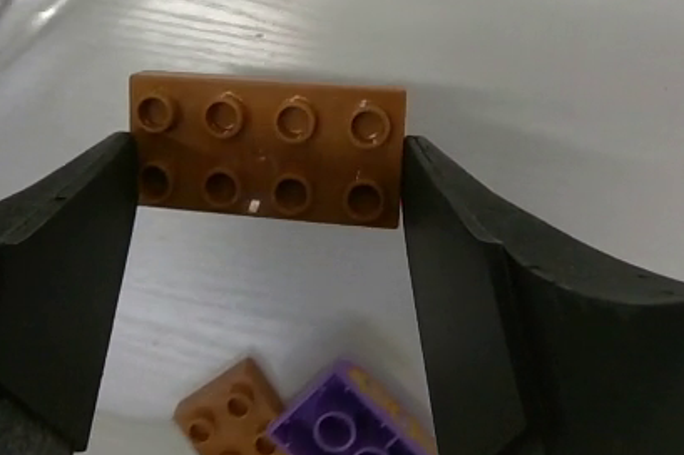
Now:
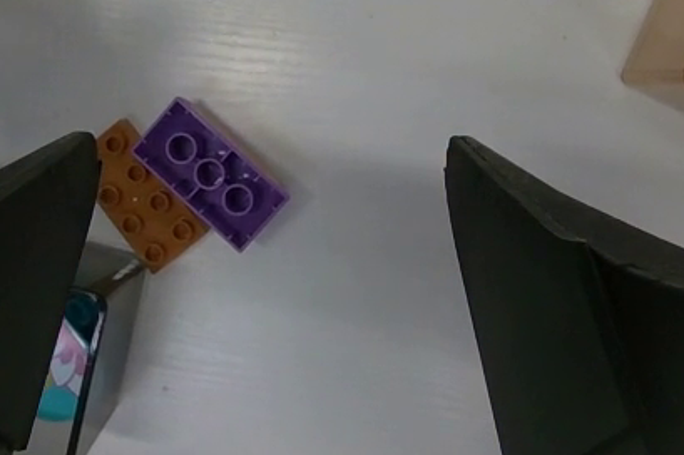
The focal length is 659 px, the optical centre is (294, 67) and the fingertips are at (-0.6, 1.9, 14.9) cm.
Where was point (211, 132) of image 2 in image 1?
[377, 417]
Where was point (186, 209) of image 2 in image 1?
out of view
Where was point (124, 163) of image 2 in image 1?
[251, 430]
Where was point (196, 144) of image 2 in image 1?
[355, 429]
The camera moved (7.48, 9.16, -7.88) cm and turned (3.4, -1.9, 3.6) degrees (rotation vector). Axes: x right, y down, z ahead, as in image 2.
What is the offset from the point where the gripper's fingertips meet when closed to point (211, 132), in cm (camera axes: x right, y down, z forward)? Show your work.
Same point in image 1: (377, 417)
Lens distortion: small
Corrected for the turn = (377, 417) rotated by (-3.4, 1.9, -3.6) degrees = (427, 464)
Disparity in y = 464 - 132 = 332 px
Pixels from centre = 464 - 67 = 397 px
Depth = (focal length * move down - pixels from centre * move ahead) / disparity = (659 * 9.16 - 397 * (-7.88)) / 332 = (6036.44 - (-3128.36)) / 332 = 9164.8 / 332 = 27.6 cm
Right of the camera = (x - centre x) * depth / focal length = (211 - 294) * 27.6 / 659 = -3.5 cm
Down from the camera = (y - centre y) * depth / focal length = (132 - 67) * 27.6 / 659 = 2.7 cm
From the fingertips = (right, down, depth) - fingertips = (-3.5, 2.7, 27.6) - (-0.6, 1.9, 14.9) = (-2.9, 0.8, 12.7) cm
If I closed now, would that point be between the fingertips? no
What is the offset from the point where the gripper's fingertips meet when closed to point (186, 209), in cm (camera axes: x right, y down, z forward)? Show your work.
Same point in image 1: out of view, so can't triangulate
Estimated depth ≈ 28.4 cm
Right of the camera = (x - centre x) * depth / focal length = (186 - 294) * 28.4 / 659 = -4.7 cm
Down from the camera = (y - centre y) * depth / focal length = (209 - 67) * 28.4 / 659 = 6.1 cm
From the fingertips = (right, down, depth) - fingertips = (-4.7, 6.1, 28.4) - (-0.6, 1.9, 14.9) = (-4.1, 4.2, 13.5) cm
If I closed now, would that point be between the fingertips? no
